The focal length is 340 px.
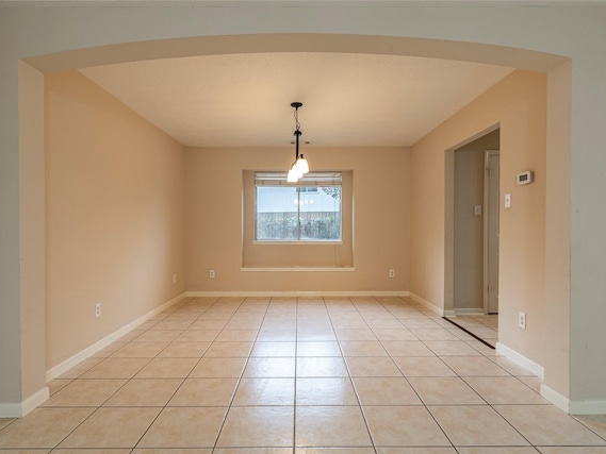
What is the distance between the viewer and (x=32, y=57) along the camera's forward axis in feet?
6.56

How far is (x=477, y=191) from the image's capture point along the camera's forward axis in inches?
179

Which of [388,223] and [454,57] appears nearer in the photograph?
[454,57]

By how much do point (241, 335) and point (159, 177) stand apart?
7.84 feet

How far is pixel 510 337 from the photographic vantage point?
301cm

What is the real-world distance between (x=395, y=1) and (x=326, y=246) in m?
4.32

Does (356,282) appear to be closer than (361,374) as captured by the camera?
No

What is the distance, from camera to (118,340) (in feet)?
11.1

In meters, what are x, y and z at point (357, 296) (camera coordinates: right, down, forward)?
(0.88, 1.13, 5.59)

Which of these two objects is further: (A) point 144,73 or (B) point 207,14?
(A) point 144,73

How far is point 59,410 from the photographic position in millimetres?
2064

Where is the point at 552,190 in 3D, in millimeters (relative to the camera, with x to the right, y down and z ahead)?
(1588, -232, 2238)

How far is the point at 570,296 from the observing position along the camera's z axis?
6.91 ft

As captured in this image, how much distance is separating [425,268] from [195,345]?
3364 millimetres

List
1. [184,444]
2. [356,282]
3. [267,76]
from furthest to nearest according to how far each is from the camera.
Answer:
[356,282] → [267,76] → [184,444]

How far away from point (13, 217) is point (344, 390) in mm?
2366

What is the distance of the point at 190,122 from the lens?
4.25 m

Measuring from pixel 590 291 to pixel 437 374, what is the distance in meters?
1.16

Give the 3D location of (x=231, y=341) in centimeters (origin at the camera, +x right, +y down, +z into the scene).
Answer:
(-71, 114, 336)

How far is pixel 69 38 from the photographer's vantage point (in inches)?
77.9

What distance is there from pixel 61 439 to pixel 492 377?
2852 millimetres

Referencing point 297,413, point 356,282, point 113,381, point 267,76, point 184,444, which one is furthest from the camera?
point 356,282

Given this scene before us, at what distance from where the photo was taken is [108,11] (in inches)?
77.9
